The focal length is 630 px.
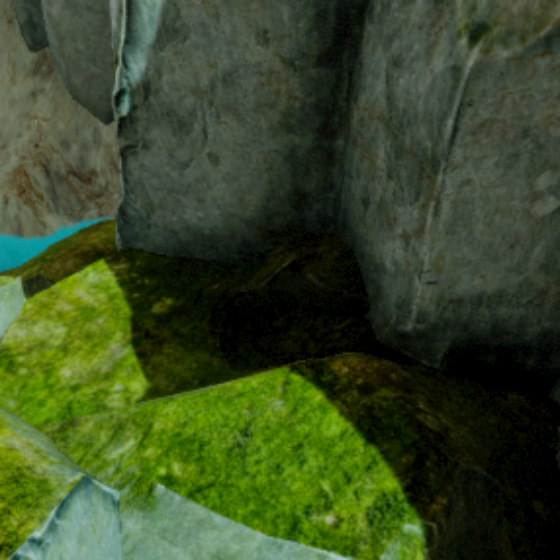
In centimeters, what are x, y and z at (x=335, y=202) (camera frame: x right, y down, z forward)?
(53, -68, 636)

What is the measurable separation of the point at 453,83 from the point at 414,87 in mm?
450

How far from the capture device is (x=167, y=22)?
19.6 feet

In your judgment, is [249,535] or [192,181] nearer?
[249,535]

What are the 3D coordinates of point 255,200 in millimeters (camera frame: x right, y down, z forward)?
(-254, -733, 6652)

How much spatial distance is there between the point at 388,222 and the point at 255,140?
5.52 feet

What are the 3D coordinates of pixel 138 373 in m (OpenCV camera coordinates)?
(-1.37, 0.92, 5.96)

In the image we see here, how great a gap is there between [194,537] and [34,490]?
0.90 meters

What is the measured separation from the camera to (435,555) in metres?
3.03

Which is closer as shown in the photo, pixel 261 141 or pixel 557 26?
pixel 557 26

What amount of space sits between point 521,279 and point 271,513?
2.87 metres

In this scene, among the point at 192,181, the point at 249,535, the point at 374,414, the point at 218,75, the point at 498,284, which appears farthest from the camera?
the point at 192,181

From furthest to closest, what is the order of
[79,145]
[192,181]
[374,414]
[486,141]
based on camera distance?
1. [79,145]
2. [192,181]
3. [486,141]
4. [374,414]

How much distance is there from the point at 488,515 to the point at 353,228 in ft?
9.98

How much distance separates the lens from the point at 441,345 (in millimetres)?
5291

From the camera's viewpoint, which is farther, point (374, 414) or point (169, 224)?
point (169, 224)

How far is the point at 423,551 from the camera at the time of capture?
2.98 meters

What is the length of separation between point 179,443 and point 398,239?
267 centimetres

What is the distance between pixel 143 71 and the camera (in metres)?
6.30

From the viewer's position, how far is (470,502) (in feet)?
11.7

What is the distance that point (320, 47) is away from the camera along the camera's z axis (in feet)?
18.8

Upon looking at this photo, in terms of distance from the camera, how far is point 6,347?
6.18 metres

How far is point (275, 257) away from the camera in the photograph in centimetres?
663
